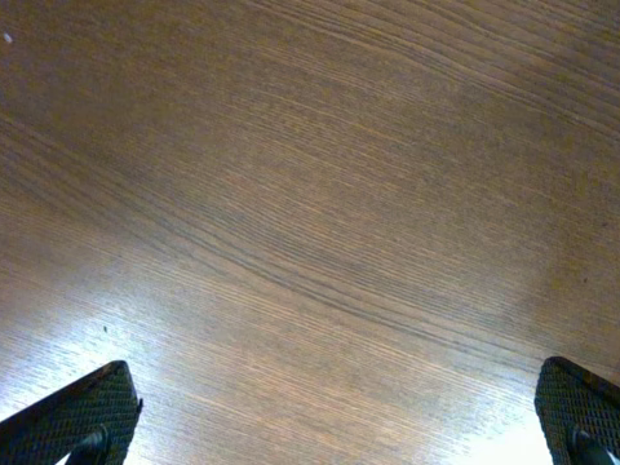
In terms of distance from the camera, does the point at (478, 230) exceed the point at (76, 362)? Nope
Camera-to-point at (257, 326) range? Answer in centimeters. 29.5
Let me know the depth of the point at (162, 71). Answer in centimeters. 26.6
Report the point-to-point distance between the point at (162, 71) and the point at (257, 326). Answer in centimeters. 17.6
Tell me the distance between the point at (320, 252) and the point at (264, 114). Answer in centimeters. 9.4
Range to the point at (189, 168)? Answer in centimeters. 27.7
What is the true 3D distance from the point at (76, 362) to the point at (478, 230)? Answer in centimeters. 30.4
